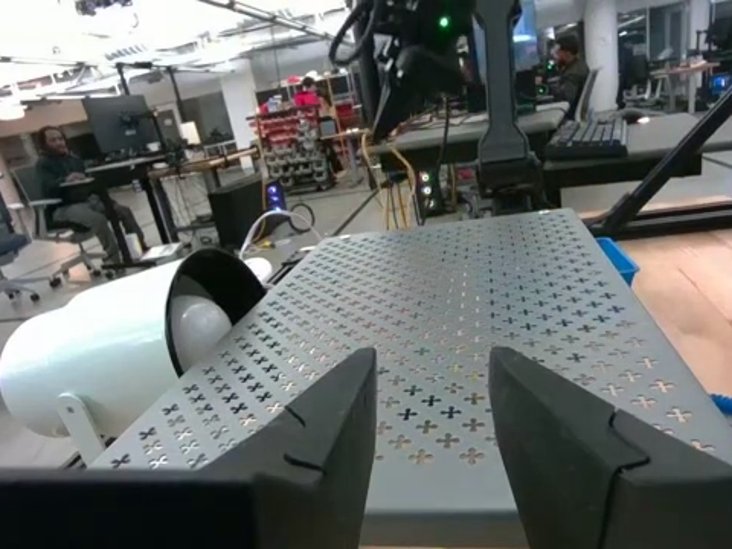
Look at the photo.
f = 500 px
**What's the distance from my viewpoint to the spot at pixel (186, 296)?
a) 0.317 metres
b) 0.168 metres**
a

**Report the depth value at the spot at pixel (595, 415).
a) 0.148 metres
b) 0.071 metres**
b

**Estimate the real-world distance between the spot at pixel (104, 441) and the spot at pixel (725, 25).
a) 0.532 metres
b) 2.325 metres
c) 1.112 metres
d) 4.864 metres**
d

